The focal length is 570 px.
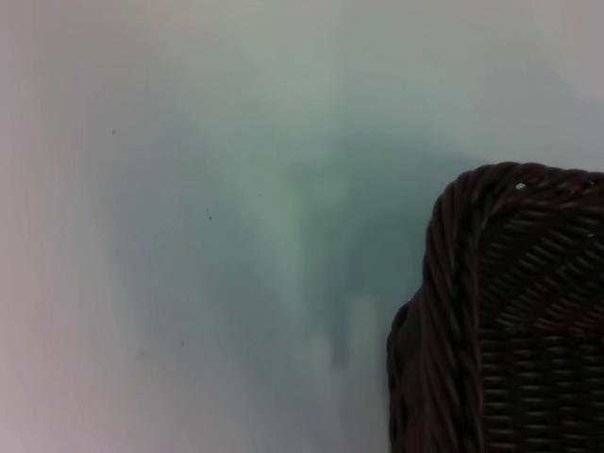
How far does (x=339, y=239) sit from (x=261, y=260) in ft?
0.134

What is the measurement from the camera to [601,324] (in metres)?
0.272

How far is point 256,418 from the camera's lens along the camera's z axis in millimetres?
241

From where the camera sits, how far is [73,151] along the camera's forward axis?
261mm

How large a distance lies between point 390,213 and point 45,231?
0.162m

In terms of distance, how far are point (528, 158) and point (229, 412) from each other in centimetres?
21.9

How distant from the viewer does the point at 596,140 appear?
35.2 cm

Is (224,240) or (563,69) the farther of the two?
(563,69)

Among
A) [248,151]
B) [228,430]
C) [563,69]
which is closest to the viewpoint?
[228,430]

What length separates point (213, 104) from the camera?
0.290 metres

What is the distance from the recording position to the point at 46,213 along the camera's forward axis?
248mm

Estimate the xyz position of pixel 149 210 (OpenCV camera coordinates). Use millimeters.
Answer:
(-66, -8, 261)

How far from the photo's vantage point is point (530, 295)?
26.1cm

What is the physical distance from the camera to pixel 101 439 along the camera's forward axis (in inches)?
8.77

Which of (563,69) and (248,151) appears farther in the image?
(563,69)

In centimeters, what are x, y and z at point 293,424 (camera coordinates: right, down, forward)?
(-0.1, 8.3, 24.4)

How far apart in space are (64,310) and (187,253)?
55mm

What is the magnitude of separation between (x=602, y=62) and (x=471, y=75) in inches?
4.06

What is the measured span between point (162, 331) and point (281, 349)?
52 mm

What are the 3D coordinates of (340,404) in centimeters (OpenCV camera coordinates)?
(1.9, 7.7, 25.2)

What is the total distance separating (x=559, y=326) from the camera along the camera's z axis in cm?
27.4

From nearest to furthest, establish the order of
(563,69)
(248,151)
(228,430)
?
(228,430)
(248,151)
(563,69)

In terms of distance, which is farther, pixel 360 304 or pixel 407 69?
pixel 407 69
